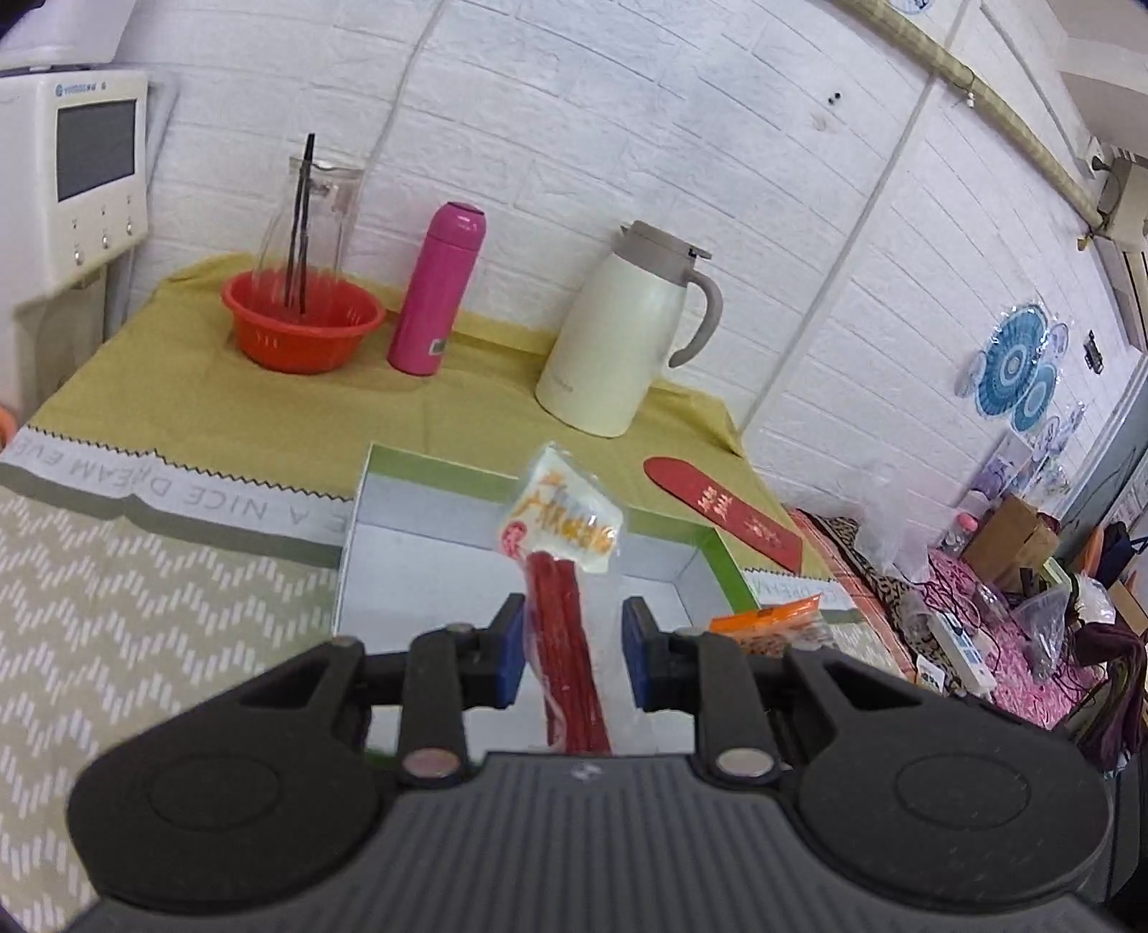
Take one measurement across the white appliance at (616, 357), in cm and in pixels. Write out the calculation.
Real size ~ 26.1 cm
Edge pixels: (571, 426), (691, 245)
Size in the image = sqrt((691 - 571)**2 + (426 - 245)**2) = 217 px
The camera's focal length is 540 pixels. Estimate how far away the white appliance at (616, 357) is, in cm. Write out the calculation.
Distance = focal length * real size / size in the image = 540 * 26.1 / 217 = 64.9 cm
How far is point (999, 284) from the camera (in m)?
0.838
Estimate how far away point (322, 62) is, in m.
0.411
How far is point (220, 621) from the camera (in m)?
0.242
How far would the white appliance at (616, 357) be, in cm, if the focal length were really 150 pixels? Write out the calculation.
Distance = focal length * real size / size in the image = 150 * 26.1 / 217 = 18.0 cm
